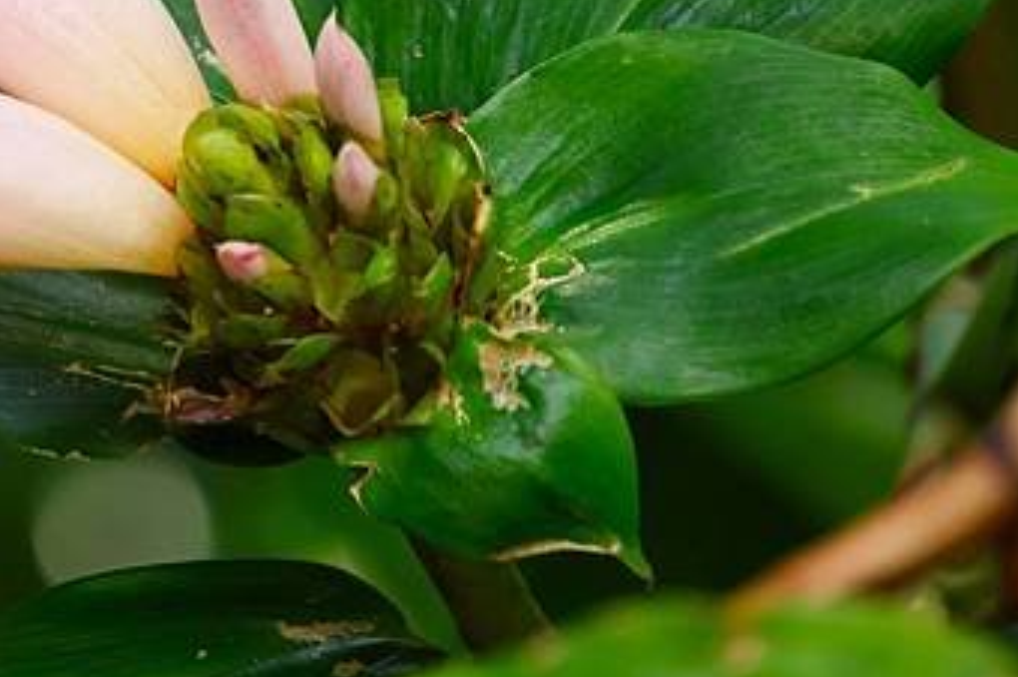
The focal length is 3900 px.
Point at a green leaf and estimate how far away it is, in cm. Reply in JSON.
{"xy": [510, 459], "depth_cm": 47.1}
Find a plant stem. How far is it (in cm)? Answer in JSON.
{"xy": [483, 597], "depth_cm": 52.5}
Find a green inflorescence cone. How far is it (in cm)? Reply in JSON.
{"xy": [330, 274], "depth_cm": 49.1}
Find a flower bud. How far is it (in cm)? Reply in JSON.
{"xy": [247, 13], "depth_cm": 49.6}
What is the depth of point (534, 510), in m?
0.468
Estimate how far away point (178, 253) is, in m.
0.501
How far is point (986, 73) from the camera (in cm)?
69.8
